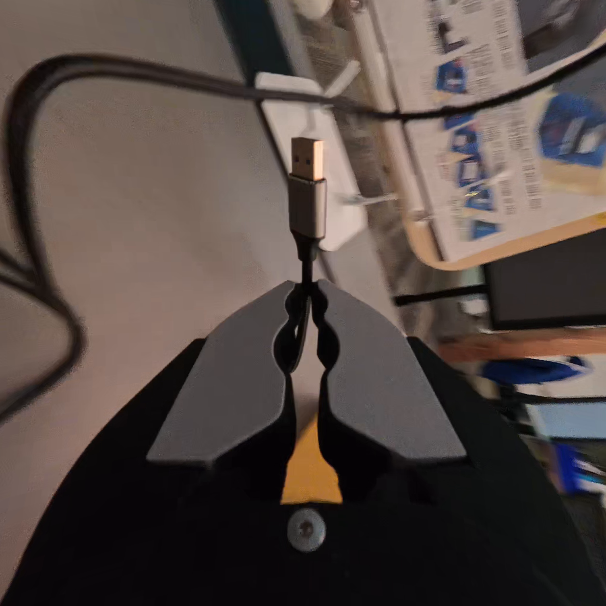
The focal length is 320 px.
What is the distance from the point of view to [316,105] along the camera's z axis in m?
0.464

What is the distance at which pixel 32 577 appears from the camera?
0.050m

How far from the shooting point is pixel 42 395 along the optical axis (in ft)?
0.611

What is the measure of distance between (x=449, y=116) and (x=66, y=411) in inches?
15.23

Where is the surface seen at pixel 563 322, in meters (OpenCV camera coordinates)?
(0.611, 0.044, 0.744)

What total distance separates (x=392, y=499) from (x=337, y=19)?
315.2 cm

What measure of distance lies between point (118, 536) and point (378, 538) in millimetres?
42

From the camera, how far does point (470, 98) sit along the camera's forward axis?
11.85 inches

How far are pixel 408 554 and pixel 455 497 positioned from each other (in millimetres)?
16

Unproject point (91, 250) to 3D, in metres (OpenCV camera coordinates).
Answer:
(-0.138, -0.035, 0.216)

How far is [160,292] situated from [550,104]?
38.1 cm

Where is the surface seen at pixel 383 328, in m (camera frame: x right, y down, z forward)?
(0.025, 0.008, 0.100)

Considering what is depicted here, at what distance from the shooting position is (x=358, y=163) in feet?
7.616

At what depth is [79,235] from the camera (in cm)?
21.3

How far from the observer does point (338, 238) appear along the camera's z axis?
0.466 meters

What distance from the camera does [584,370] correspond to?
8.346ft

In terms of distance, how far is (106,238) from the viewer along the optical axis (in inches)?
8.85

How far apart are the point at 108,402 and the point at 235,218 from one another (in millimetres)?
193
